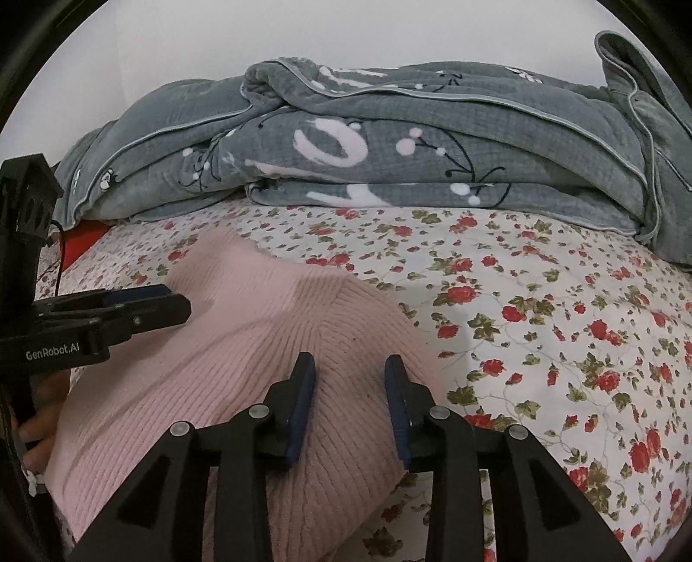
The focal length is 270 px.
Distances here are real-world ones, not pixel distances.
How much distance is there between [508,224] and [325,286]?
0.705ft

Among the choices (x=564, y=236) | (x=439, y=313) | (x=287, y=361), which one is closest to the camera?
(x=287, y=361)

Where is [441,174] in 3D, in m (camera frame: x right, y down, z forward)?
(0.105, -0.140, 0.275)

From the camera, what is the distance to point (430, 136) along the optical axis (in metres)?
0.26

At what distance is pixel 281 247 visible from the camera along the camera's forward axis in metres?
0.29

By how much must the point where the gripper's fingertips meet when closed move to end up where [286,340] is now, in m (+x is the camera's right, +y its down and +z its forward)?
(-0.036, -0.012, 0.009)

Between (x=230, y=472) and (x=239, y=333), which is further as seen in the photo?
(x=239, y=333)

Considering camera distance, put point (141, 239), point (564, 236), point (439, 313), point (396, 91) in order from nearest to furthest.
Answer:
point (439, 313) → point (564, 236) → point (396, 91) → point (141, 239)

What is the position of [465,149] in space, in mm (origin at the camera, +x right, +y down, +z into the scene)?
(129, -164, 249)

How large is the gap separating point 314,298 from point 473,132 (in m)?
0.25

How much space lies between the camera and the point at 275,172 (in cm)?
32.6

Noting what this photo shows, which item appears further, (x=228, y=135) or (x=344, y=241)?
(x=228, y=135)

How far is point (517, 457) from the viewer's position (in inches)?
2.12

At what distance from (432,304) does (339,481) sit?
5.58 inches

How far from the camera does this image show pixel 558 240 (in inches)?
8.63

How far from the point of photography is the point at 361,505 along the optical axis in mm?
76

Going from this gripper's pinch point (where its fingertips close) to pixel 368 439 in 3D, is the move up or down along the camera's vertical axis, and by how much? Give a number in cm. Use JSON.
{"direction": "down", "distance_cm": 1.9}

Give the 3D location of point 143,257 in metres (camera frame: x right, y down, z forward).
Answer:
(-0.333, -0.059, 0.330)

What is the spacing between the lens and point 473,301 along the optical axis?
18.4 cm

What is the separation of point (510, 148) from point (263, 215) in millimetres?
330

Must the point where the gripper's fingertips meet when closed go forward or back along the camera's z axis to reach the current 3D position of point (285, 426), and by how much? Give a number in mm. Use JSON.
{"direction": "back", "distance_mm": 56}

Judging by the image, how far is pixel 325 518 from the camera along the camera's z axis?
0.228ft

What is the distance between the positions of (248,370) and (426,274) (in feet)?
0.52

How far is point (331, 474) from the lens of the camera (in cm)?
7.9

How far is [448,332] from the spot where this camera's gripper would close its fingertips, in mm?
75

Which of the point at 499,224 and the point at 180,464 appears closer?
the point at 180,464

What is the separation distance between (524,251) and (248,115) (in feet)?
1.38
